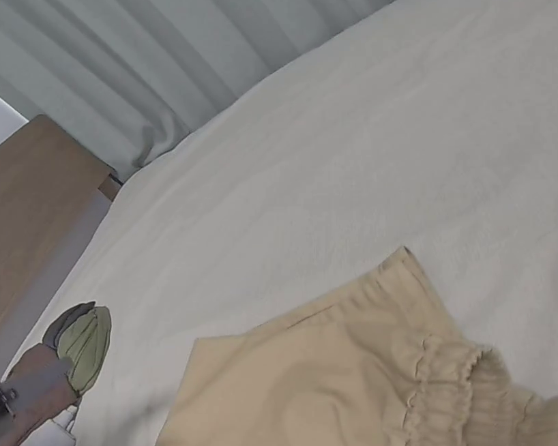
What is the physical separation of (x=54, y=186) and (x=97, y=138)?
9.97 inches

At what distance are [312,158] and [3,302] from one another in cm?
94.7

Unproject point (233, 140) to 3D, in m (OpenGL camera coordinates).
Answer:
(-0.100, 0.193, -0.828)

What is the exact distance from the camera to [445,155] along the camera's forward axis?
33.1 centimetres

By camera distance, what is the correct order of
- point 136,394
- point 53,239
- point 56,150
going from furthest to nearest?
1. point 56,150
2. point 53,239
3. point 136,394

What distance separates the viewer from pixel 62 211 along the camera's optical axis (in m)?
1.127

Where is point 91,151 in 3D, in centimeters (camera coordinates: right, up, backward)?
(-72.4, 31.4, -129.5)

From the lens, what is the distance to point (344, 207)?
1.197 ft

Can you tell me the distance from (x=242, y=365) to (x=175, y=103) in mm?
1173

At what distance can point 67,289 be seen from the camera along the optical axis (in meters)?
0.838

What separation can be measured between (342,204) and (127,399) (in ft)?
1.056

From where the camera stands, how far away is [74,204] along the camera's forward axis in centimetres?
118.1

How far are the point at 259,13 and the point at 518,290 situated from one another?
108.2 cm

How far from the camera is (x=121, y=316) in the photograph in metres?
0.513

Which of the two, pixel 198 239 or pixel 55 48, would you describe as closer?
pixel 198 239

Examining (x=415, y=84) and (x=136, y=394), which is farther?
(x=415, y=84)

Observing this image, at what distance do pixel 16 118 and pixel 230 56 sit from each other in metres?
0.891

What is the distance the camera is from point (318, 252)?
0.337 metres

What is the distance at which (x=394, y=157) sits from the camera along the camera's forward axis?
378 millimetres

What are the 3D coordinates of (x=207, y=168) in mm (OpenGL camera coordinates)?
(-158, 126, -796)

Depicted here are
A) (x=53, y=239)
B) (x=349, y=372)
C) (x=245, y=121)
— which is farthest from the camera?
(x=53, y=239)

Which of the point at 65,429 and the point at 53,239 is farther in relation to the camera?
the point at 53,239

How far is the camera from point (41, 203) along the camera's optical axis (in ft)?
3.516
